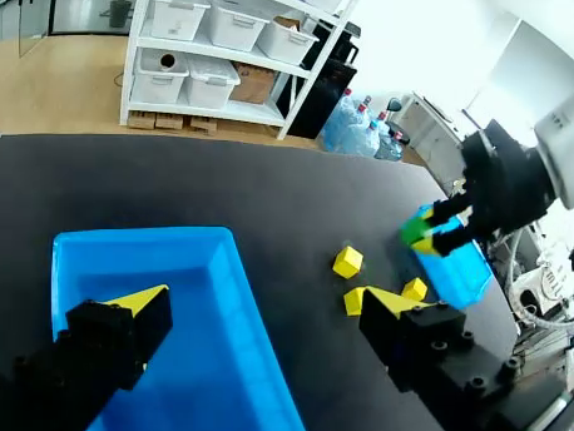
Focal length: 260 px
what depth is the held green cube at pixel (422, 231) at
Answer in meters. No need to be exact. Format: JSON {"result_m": 0.32}
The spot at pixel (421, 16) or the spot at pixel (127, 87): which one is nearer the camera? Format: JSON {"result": "spot at pixel (127, 87)"}
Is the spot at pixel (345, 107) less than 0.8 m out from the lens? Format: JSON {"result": false}
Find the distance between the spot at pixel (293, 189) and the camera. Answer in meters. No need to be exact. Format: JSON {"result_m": 0.45}
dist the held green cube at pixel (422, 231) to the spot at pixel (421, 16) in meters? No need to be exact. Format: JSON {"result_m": 2.73}
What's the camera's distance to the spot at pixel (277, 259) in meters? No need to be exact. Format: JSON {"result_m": 0.35}
